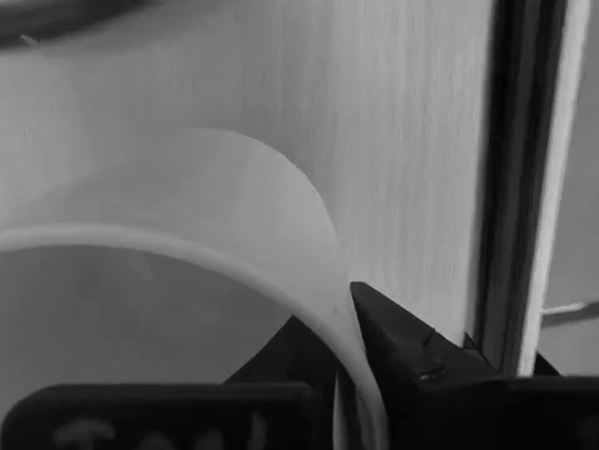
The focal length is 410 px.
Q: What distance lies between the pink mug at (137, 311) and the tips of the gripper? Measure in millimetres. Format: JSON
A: {"result_mm": 71}
